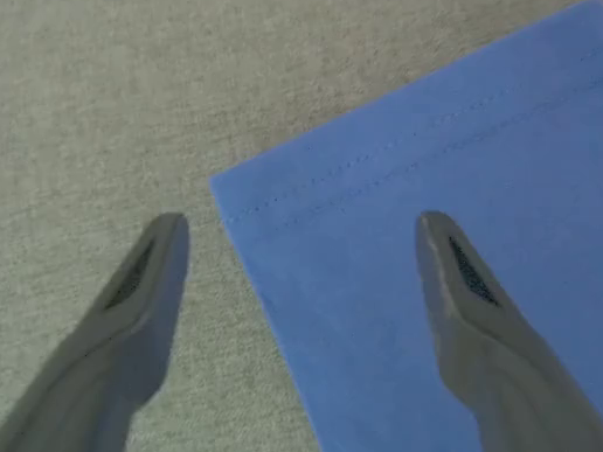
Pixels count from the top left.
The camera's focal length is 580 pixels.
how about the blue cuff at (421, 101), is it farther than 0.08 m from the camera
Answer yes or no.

yes

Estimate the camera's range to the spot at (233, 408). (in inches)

Its depth is about 6.5 in.

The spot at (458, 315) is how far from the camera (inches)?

That's 3.2 in.

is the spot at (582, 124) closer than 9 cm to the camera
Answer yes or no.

no

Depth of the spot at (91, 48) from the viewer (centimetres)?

Somewhere near 19.6 cm.

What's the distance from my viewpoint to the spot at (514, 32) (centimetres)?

I'd say 16.5 cm.

